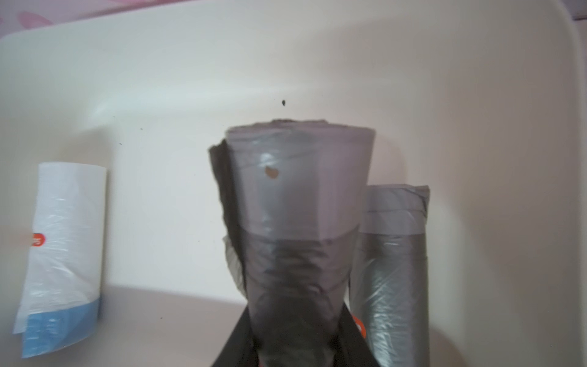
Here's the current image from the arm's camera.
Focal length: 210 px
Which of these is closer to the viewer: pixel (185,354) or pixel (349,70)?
pixel (349,70)
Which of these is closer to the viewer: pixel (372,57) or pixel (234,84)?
pixel (372,57)
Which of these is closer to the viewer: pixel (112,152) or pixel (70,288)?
pixel (70,288)
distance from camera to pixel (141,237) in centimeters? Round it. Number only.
20
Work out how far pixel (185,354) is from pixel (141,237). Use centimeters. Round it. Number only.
11
